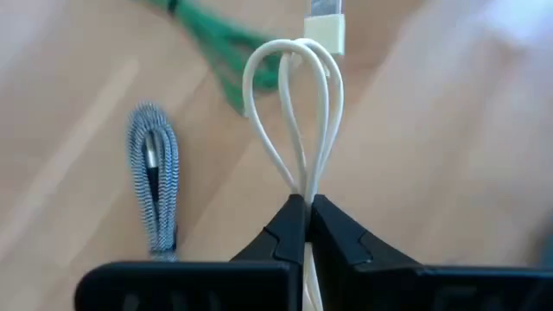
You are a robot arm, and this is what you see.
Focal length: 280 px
**Which is nearer to us in this shot, the surface at (462, 174) or the surface at (34, 261)?**
The surface at (34, 261)

**Relative to the camera, is the surface at (115, 187) farther off than the surface at (511, 74)?**
No

**Which object lies further away from the lens, the surface at (519, 250) or the surface at (118, 22)?**
The surface at (519, 250)

**Give the depth of the surface at (373, 227) relative to the camera. Roughly is fine.**
20 cm

